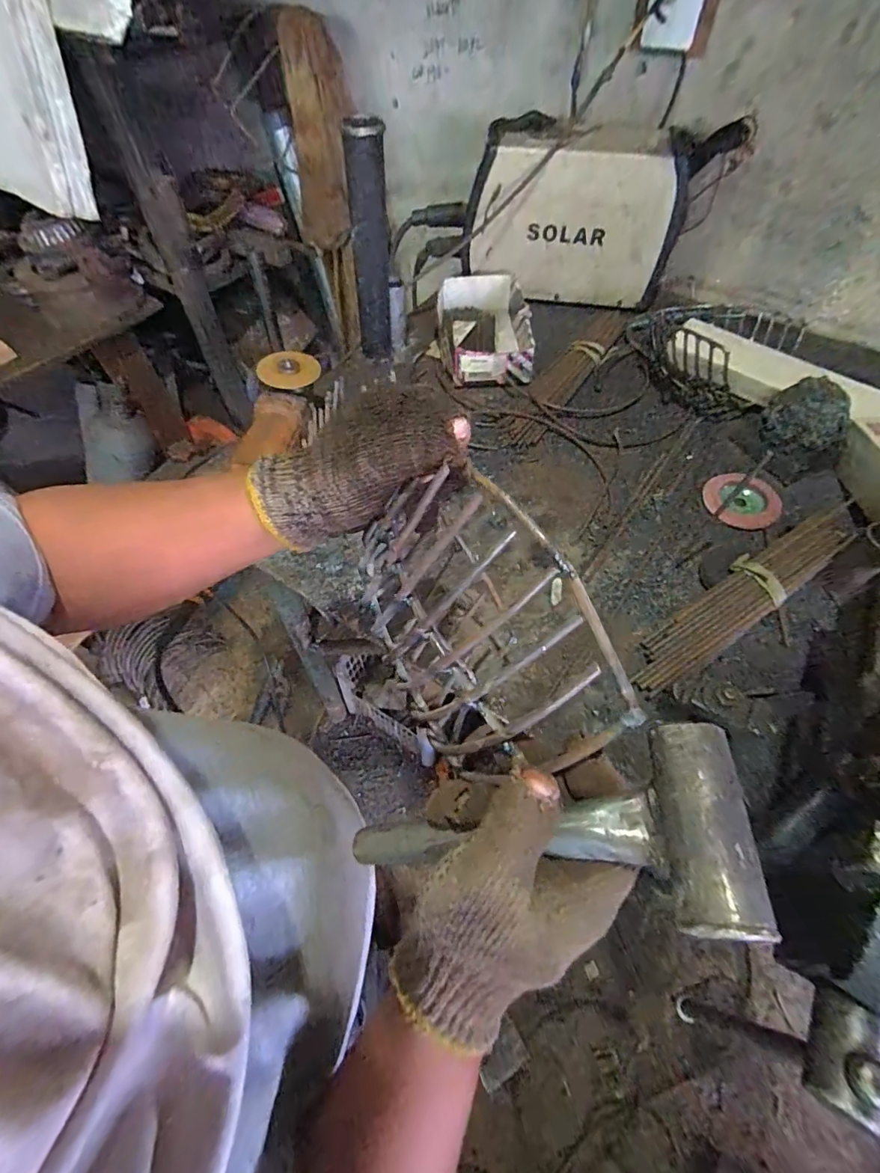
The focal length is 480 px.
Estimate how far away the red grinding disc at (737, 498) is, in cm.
63.9
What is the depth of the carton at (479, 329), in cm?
82.1
